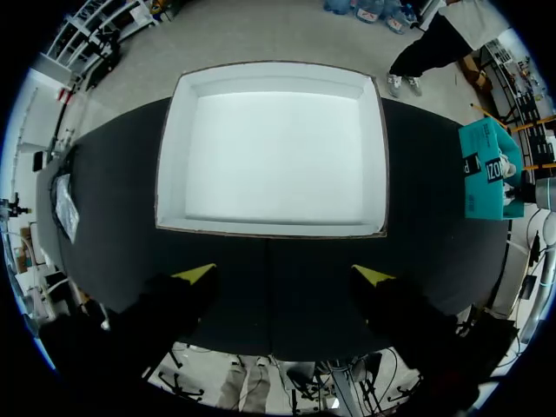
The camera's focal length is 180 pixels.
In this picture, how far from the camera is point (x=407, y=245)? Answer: 13.7 inches
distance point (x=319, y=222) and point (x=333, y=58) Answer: 58.5 inches
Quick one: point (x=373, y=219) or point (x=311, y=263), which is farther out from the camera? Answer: point (x=311, y=263)
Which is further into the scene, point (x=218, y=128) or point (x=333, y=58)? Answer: point (x=333, y=58)
